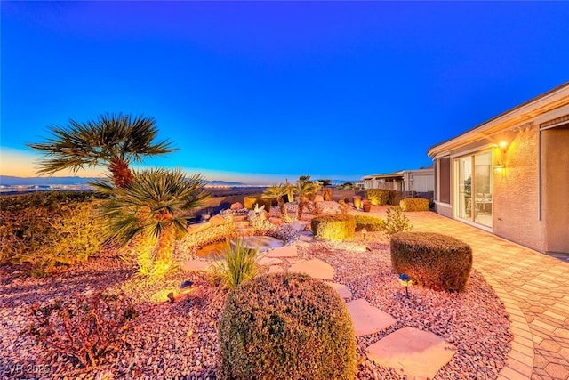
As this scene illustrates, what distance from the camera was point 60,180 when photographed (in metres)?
4.67

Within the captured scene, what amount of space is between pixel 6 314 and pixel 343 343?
3.94 metres

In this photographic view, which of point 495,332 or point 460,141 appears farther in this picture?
point 460,141

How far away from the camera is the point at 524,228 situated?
509cm

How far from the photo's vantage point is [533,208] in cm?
479

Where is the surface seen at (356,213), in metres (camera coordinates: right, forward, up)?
(3.60, 11.11, -1.15)

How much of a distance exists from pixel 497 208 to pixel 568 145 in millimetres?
2170

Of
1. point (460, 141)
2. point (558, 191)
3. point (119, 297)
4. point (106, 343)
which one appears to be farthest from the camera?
point (460, 141)

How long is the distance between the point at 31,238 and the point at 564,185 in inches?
384

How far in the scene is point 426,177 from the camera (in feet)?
52.9

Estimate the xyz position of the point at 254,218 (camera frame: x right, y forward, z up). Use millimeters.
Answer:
(-1203, 9039, -1149)

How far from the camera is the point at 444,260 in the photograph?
294 cm

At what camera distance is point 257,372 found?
4.27 feet

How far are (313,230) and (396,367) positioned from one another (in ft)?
15.1

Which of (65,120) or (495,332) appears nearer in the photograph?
(495,332)

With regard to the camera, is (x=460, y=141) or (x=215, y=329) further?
(x=460, y=141)

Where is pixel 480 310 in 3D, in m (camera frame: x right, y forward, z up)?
(2.25, 2.57, -1.38)

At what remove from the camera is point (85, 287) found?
334cm

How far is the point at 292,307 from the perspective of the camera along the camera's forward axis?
149 cm

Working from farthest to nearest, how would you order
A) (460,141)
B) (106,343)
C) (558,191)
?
(460,141) → (558,191) → (106,343)

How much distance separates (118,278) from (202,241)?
3021 mm

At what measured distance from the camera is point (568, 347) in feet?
6.70

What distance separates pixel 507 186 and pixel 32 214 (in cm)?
995
